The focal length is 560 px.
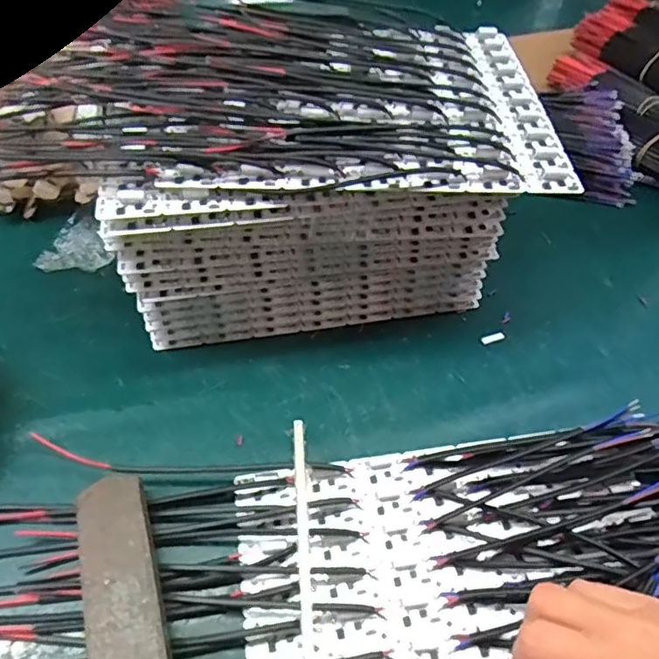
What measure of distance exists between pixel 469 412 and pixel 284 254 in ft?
0.53

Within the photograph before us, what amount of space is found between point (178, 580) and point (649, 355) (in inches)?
13.91

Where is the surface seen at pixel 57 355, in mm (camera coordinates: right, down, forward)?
(-189, 18, 391)

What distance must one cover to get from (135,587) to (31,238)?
300 millimetres

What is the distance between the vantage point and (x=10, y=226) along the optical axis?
1.505 ft

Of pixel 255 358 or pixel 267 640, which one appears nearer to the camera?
pixel 267 640

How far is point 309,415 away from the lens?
37.1 cm

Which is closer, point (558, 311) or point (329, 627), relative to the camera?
point (329, 627)

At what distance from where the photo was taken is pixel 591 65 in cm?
59.3

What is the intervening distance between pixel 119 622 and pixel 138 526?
0.152 ft

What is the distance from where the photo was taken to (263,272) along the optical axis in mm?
365

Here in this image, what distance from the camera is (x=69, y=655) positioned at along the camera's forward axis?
27.8 cm

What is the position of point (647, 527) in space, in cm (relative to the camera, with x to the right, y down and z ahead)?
(18.0, 11.2, 31.9)

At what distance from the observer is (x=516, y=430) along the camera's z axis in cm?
36.9

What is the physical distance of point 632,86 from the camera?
58.2cm

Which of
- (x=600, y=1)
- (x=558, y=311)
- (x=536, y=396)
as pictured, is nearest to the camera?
(x=536, y=396)

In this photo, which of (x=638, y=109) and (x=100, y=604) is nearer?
(x=100, y=604)

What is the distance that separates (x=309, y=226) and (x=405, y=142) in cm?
7.5

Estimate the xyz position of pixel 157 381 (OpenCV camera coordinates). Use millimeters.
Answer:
(-116, 35, 381)

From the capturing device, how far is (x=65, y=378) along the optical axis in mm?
379

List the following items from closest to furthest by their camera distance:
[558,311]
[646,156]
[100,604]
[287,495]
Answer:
1. [100,604]
2. [287,495]
3. [558,311]
4. [646,156]

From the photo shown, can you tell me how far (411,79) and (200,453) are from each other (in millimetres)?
286

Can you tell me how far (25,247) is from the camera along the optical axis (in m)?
0.45
